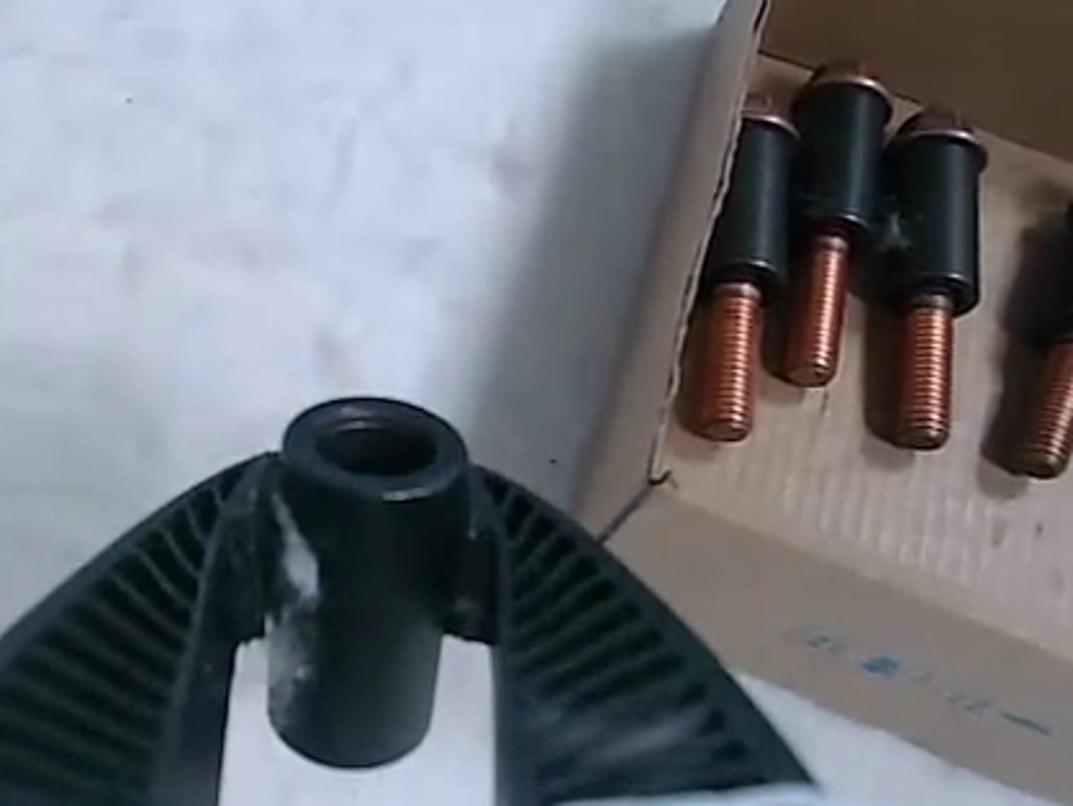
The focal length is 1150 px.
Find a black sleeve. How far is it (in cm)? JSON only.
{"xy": [370, 589], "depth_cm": 11.7}
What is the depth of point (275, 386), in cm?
21.5
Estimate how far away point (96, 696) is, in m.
0.093
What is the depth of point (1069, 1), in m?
0.237
